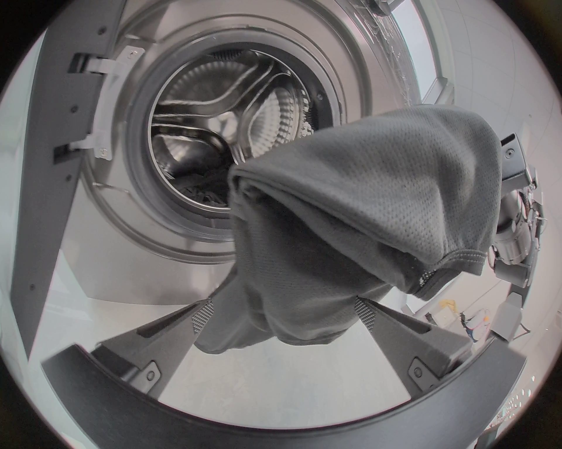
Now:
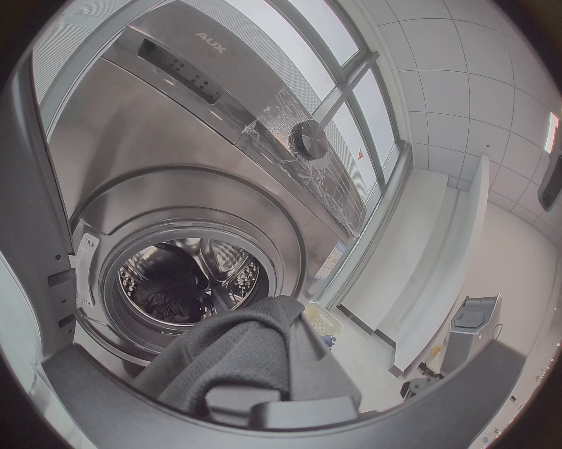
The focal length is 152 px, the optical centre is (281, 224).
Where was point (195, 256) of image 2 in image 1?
[230, 147]
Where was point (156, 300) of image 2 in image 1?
[188, 194]
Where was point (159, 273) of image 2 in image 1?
[189, 171]
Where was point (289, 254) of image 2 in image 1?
[355, 109]
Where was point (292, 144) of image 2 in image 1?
out of view
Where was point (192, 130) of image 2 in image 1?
out of view
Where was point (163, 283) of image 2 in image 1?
[195, 179]
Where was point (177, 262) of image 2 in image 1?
[210, 156]
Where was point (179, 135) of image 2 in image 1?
out of view
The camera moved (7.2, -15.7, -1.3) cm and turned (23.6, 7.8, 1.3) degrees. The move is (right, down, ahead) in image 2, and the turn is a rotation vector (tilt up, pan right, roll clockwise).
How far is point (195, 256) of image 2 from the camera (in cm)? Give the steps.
Match in image 1: (230, 147)
Lens distortion: too large to triangulate
Depth by eye ≈ 47.3 cm
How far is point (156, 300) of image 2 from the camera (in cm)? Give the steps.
Match in image 1: (188, 194)
Lens distortion: too large to triangulate
Depth by eye ≈ 34.0 cm
